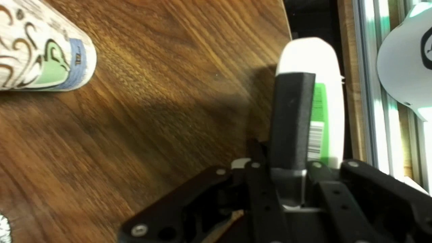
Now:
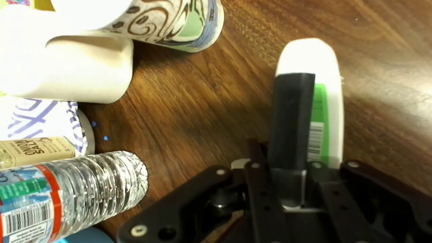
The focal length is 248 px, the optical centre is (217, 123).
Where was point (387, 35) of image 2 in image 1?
[239, 91]
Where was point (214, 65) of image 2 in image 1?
[87, 107]
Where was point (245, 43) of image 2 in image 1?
[120, 86]
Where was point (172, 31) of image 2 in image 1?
[24, 81]
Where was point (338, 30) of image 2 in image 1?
[202, 82]
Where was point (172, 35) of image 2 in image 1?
[25, 84]
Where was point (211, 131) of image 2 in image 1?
[87, 175]
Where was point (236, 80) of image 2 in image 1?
[112, 122]
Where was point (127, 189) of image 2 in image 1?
out of view
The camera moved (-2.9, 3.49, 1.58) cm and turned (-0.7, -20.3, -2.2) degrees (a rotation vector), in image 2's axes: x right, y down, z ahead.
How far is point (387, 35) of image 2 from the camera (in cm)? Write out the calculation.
Match in image 1: (239, 91)
Lens distortion: small
Corrected for the turn = (239, 91) rotated by (0.7, 20.3, 2.2) degrees = (336, 87)
Parallax in y = 87 - 35 = 52 px
Pixels from centre = 87 - 123 = -36 px
Depth = (focal length * move down - pixels from centre * move ahead) / parallax = (248 * 3.49 - (-36) * 1.58) / 52 = (865.52 - (-56.88)) / 52 = 922.4 / 52 = 17.7 cm
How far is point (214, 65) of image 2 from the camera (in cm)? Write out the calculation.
Match in image 1: (87, 107)
Lens distortion: small
Corrected for the turn = (87, 107) rotated by (0.7, 20.3, 2.2) degrees = (186, 103)
Parallax in y = 103 - 65 = 38 px
Pixels from centre = 103 - 123 = -20 px
Depth = (focal length * move down - pixels from centre * move ahead) / parallax = (248 * 3.49 - (-20) * 1.58) / 38 = (865.52 - (-31.6)) / 38 = 897.12 / 38 = 23.6 cm
